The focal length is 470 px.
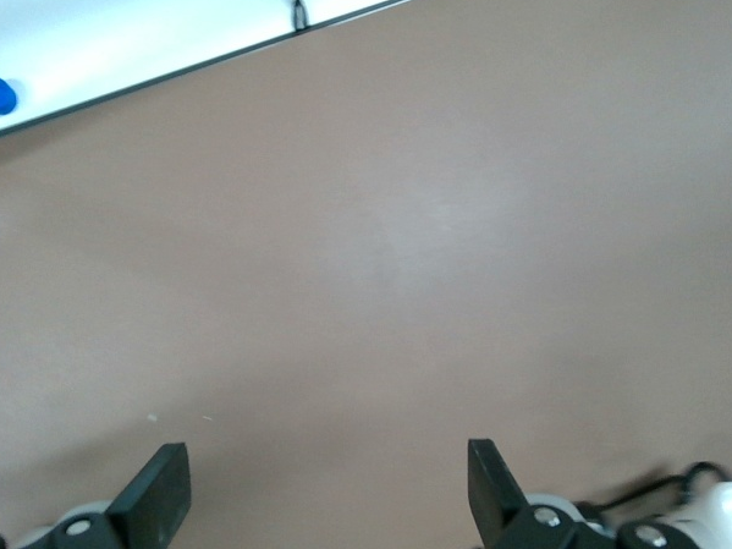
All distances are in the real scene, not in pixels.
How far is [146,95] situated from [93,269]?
21.3cm

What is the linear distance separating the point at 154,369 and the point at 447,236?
1.243ft

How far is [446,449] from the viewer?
1.848ft

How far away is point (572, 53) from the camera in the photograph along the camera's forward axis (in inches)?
23.27

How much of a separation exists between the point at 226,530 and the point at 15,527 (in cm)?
23.6

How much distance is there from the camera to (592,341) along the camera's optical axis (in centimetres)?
58.0

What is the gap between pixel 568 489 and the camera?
0.572 m

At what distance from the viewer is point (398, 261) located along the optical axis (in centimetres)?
56.7

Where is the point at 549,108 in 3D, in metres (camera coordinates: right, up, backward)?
(0.227, 0.206, -0.586)

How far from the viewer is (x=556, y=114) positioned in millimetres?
587

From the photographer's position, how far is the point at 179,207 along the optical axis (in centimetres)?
55.2

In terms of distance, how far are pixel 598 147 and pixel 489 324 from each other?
10.26 inches

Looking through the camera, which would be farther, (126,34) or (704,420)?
(704,420)

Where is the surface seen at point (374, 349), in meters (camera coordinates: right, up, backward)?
(0.010, -0.088, -0.562)

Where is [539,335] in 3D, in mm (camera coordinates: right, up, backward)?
(211, -74, -576)

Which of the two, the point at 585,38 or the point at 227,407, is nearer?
the point at 227,407

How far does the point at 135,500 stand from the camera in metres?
0.114

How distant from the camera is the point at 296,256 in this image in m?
0.559

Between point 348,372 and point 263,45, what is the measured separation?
1.323ft

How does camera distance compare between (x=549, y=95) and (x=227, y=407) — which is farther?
(x=549, y=95)

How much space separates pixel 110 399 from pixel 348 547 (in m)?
0.327
